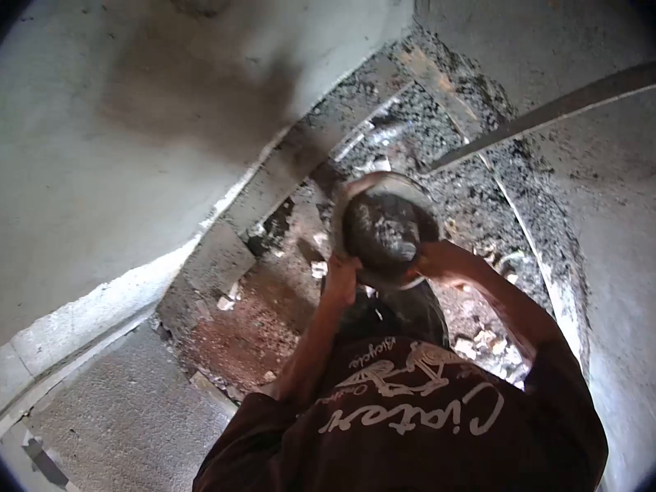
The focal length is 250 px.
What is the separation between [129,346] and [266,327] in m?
1.584

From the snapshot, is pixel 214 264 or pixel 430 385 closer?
pixel 430 385

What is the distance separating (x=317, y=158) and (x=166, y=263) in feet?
3.815

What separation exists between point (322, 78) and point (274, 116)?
25.2cm

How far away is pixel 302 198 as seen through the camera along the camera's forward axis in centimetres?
135.7

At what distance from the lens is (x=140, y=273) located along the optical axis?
3.835 ft

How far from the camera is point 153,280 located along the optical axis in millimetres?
1426

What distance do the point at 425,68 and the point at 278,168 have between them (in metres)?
0.915

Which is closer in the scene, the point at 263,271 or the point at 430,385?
the point at 430,385

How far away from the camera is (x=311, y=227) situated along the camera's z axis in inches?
56.10

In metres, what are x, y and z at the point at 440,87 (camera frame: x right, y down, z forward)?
(0.502, -0.710, 0.882)

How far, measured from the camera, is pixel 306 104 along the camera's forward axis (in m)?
1.023

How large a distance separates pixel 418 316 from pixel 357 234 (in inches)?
10.00

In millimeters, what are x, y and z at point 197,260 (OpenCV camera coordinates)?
(-989, 106, 1727)

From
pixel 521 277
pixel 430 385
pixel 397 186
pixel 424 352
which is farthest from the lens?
pixel 521 277

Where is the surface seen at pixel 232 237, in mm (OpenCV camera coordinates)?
(-613, -59, 1547)

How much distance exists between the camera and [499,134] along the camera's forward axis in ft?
1.757

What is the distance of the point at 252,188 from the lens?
55.00 inches

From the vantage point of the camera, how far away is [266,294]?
1631mm

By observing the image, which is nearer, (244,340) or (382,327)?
(382,327)

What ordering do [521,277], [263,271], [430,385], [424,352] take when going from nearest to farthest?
1. [430,385]
2. [424,352]
3. [521,277]
4. [263,271]

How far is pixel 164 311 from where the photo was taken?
208.7 cm

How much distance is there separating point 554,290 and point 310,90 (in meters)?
1.654
